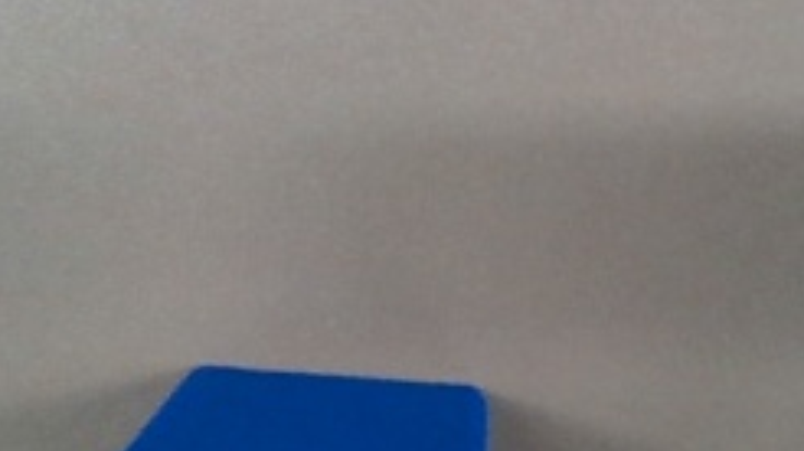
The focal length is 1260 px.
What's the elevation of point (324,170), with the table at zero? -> approx. 0.0 cm
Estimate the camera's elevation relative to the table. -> approx. 18.0 cm
